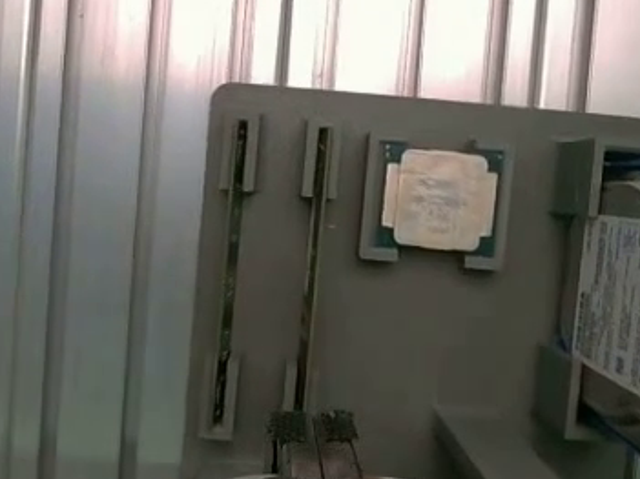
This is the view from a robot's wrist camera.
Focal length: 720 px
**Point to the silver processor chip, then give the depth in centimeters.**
(434, 201), 32 cm

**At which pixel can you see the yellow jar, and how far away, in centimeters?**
I can't find the yellow jar in this picture.

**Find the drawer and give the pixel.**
I can't tell, because I don't see any drawer.

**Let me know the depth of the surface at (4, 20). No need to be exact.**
32 cm

